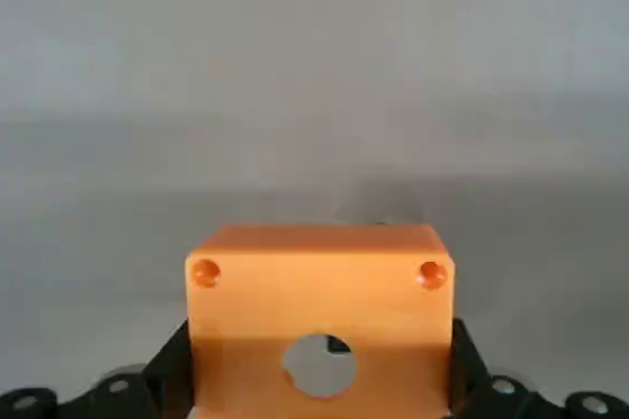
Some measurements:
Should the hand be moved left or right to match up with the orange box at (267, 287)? Left
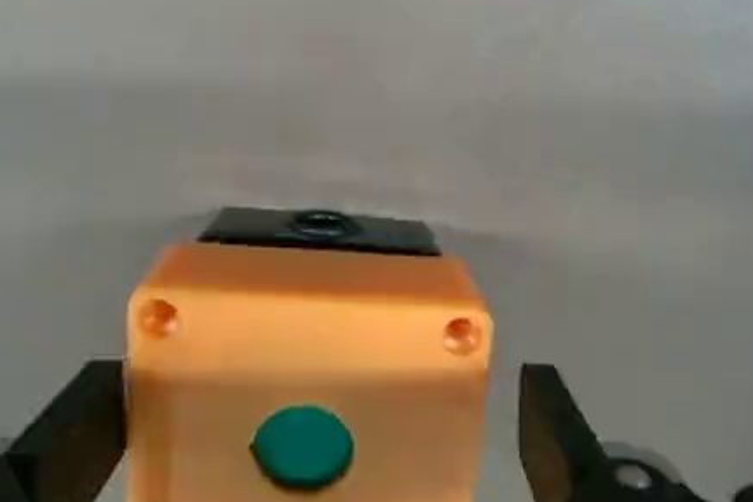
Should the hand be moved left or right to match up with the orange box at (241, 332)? Left
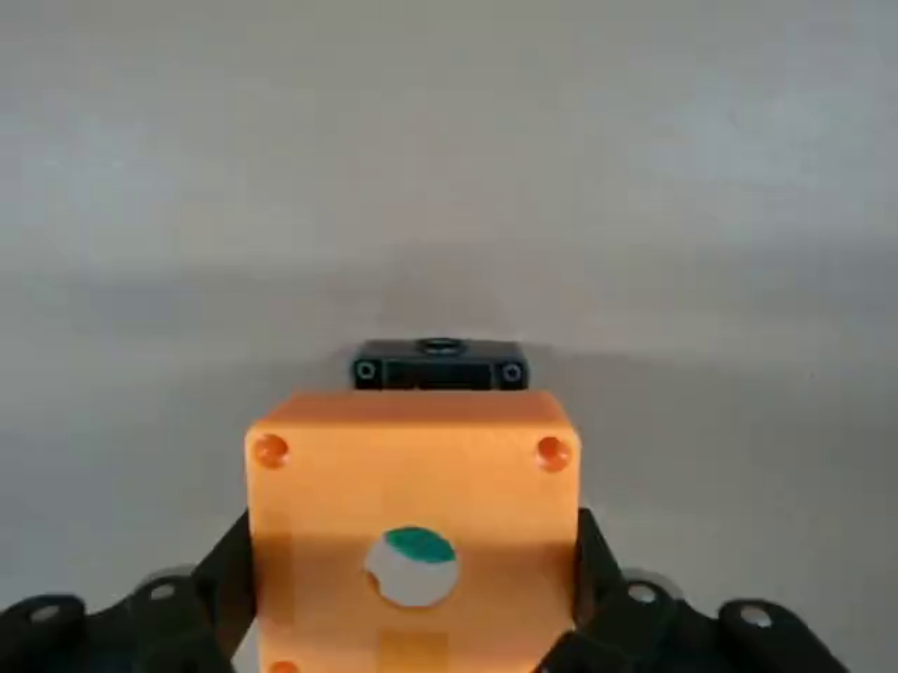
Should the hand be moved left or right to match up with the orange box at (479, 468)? Right
